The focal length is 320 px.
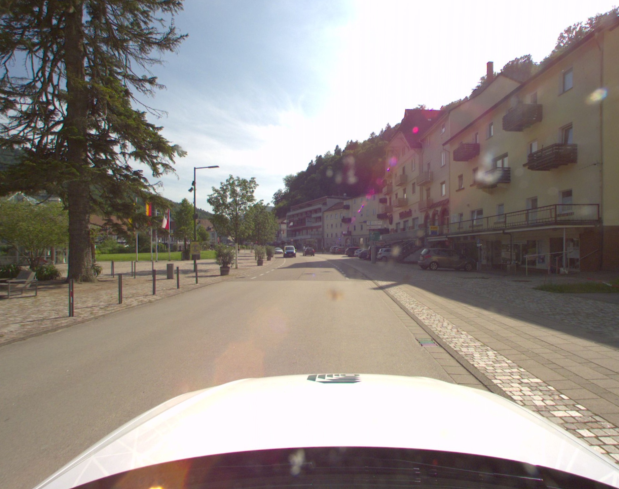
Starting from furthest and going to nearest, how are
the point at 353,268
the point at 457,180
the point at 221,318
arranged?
the point at 457,180 → the point at 353,268 → the point at 221,318

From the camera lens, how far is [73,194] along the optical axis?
14159mm

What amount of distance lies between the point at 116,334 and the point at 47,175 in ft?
29.6

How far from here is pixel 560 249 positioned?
18582mm

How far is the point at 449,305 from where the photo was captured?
858cm

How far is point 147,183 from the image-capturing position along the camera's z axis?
16.3m

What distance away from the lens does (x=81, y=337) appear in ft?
20.5

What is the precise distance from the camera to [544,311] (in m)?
7.11

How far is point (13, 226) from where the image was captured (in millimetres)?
21675

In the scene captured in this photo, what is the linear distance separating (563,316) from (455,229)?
21.0 m

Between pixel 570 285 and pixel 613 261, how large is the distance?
786cm

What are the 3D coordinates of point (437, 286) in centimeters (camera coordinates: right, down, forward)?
(520, 168, 1261)

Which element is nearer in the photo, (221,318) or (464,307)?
(221,318)

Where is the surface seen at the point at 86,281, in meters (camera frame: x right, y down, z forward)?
(-9.30, 1.56, 14.03)

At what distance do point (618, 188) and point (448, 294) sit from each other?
41.4 ft

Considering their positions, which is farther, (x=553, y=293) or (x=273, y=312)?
(x=553, y=293)

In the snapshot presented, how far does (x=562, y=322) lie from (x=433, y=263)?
16376 mm

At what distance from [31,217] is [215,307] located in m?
19.4

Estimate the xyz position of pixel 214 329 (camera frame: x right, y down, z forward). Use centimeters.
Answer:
(-183, 163, 632)

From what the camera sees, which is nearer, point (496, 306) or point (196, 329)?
point (196, 329)

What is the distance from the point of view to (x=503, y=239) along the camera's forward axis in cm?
2340

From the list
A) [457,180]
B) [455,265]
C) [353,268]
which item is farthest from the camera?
[457,180]

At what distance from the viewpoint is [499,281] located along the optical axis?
1329cm
